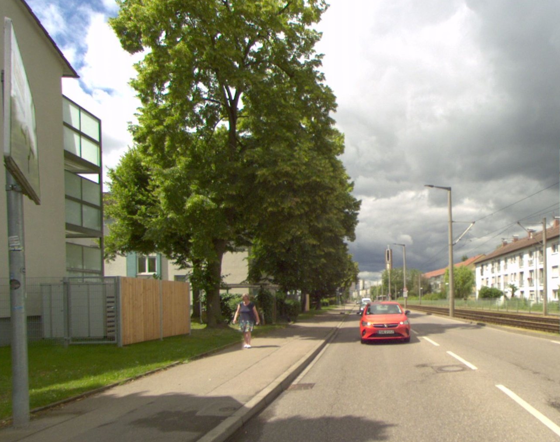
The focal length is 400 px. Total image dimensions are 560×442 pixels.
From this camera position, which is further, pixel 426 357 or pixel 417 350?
pixel 417 350

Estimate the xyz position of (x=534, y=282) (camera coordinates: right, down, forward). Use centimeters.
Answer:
(3303, 720, 4525)

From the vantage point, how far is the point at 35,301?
14.9 m

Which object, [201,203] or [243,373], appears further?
[201,203]

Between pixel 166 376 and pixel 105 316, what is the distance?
5.17 m

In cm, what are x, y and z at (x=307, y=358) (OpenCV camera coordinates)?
(74, 359, 1027)

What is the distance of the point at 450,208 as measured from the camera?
27.4 meters

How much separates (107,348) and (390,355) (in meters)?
7.90

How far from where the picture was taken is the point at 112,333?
1184 centimetres

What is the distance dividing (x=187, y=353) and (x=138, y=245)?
773 inches

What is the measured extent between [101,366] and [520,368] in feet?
29.9

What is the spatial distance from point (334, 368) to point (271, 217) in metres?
9.47

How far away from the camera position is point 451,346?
11238 millimetres

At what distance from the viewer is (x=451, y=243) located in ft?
88.4

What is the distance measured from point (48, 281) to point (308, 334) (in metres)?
9.31

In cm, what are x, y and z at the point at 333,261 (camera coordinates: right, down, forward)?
(554, 384, 3960)

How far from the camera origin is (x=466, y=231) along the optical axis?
2692 centimetres

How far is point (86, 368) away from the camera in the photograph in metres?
9.43

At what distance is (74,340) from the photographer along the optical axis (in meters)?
13.2

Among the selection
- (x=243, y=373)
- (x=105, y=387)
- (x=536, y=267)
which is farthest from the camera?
(x=536, y=267)

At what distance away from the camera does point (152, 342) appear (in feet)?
43.7

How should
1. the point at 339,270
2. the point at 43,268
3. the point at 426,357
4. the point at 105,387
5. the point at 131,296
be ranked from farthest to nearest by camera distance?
the point at 339,270, the point at 43,268, the point at 131,296, the point at 426,357, the point at 105,387

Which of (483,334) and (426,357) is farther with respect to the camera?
(483,334)
